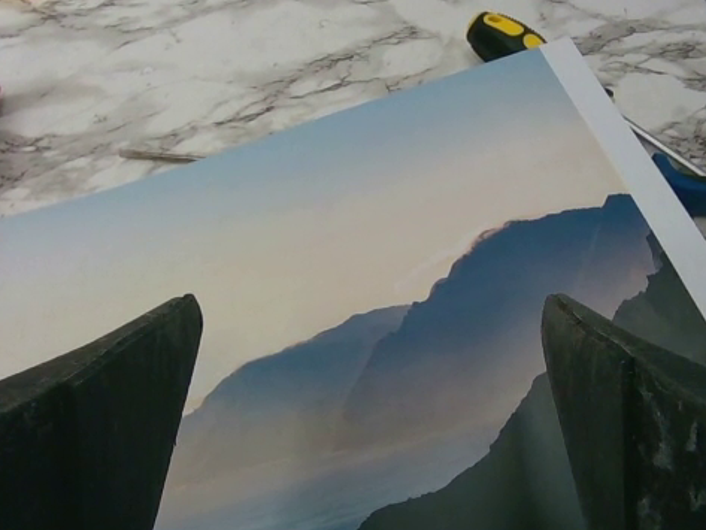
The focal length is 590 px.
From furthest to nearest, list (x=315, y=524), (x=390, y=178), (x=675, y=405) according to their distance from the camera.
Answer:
(x=390, y=178), (x=315, y=524), (x=675, y=405)

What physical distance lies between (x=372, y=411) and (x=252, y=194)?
0.379 ft

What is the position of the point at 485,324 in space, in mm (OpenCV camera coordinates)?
(52, 23, 228)

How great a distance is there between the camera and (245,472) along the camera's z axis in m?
0.208

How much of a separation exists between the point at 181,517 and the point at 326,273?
0.103m

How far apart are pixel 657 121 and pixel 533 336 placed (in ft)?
0.450

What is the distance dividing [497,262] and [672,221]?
70mm

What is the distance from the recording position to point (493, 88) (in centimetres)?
27.2

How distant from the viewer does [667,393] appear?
0.081 meters

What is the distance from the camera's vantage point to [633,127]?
0.271m

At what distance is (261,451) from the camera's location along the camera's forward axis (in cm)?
21.1

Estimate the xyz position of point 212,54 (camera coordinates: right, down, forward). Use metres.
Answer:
(-0.078, -0.118, 0.327)

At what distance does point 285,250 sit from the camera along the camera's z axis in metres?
0.255

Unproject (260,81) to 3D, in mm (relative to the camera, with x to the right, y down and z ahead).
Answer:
(-49, -99, 312)

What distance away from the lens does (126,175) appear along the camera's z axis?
0.934ft

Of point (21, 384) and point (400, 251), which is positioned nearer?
point (21, 384)

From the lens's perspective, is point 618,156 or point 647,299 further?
point 618,156

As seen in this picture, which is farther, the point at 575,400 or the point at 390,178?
the point at 390,178

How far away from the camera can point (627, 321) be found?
0.690 feet

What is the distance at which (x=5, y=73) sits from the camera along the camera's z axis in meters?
0.331

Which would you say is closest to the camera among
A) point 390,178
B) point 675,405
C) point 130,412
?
point 675,405

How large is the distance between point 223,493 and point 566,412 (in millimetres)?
128

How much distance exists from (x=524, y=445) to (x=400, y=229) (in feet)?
0.335
